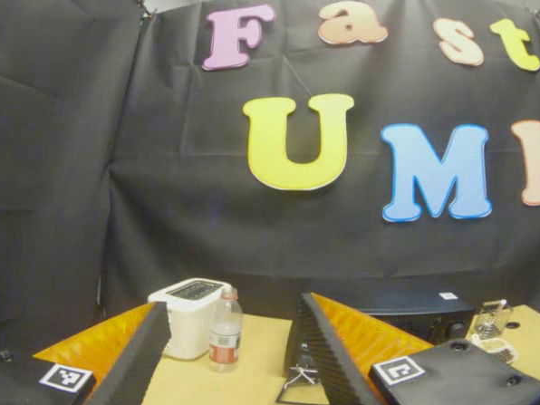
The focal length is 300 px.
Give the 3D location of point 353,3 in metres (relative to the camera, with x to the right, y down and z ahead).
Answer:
(0.377, -0.865, 0.854)

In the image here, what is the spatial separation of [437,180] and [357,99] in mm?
384

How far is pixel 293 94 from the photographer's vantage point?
894 millimetres

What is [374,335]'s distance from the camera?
0.106 meters

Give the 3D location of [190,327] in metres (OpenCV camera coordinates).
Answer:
(-0.157, 0.310, 0.554)

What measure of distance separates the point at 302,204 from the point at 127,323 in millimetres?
768

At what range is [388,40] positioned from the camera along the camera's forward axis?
831 millimetres

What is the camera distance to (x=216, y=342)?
0.525 metres

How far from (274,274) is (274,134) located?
1.624 ft

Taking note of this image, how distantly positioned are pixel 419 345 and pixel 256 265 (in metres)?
0.810

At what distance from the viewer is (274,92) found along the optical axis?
907 millimetres

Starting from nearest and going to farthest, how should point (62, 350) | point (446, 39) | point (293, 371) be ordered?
point (62, 350), point (293, 371), point (446, 39)

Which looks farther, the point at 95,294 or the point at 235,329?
the point at 95,294

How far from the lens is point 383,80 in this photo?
2.742 ft

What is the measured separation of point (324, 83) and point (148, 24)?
930 millimetres

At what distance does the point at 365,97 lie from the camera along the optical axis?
2.780ft

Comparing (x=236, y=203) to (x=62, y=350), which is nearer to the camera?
(x=62, y=350)

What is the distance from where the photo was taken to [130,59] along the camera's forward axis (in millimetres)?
986

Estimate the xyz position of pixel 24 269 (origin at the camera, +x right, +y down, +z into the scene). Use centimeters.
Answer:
(-66.8, 24.4, 57.8)

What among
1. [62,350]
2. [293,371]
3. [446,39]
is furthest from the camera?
[446,39]

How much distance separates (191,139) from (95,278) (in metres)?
0.655

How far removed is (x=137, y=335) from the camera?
10.4cm

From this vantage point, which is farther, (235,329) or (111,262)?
(111,262)
